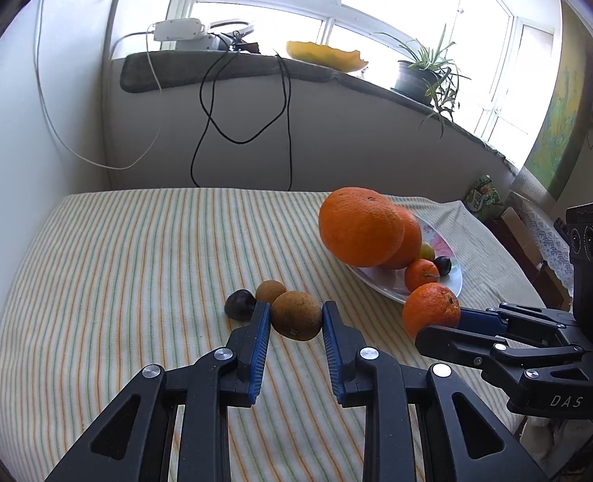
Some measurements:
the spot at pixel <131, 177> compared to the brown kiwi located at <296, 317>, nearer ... the brown kiwi located at <296, 317>
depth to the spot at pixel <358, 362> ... 0.075 meters
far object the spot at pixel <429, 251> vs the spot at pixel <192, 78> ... the spot at pixel <192, 78>
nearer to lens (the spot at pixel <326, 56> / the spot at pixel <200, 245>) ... the spot at pixel <200, 245>
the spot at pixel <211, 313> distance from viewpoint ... 0.182 meters
